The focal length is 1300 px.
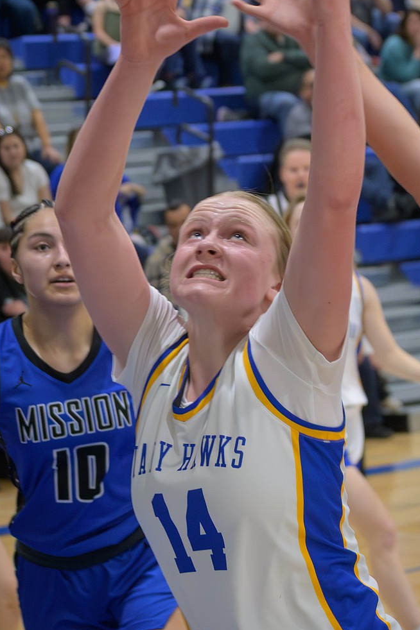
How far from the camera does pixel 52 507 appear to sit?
11.6ft

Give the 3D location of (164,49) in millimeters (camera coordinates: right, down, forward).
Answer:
(-88, -514, 2516)

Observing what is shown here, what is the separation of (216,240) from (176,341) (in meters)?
0.27

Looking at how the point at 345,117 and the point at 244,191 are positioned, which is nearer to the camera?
the point at 345,117

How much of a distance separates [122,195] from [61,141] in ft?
4.79

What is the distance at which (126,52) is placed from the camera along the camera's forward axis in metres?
2.49

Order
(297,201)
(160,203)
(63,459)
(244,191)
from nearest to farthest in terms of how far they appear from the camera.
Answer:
(244,191)
(63,459)
(297,201)
(160,203)

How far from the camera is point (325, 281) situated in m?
2.30

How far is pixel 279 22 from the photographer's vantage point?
2.33 meters

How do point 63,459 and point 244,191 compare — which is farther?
point 63,459

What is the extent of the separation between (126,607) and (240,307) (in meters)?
1.23

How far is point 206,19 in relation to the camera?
2475 mm

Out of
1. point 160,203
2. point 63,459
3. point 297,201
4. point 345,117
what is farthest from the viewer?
point 160,203

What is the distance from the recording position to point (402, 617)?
5.09m

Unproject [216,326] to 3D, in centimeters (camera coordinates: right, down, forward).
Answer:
(1, 2, 253)

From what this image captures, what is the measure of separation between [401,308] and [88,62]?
11.7 feet

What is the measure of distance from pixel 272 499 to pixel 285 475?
5cm

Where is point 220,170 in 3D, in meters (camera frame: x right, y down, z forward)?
(0.09, -1.28, 11.50)

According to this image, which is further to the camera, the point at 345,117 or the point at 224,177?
the point at 224,177

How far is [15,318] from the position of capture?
12.3 feet

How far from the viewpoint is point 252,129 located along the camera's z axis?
12237mm

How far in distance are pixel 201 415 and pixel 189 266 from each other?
290 millimetres

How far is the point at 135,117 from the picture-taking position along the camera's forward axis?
101 inches
